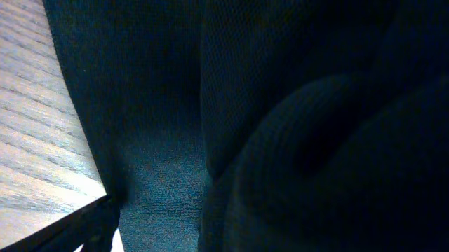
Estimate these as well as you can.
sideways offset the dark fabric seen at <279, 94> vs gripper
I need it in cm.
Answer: Right by 2.0cm
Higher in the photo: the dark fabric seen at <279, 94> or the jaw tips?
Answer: The dark fabric seen at <279, 94>
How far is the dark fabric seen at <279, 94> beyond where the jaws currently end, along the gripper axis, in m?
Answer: 0.008m
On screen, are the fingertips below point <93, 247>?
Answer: No
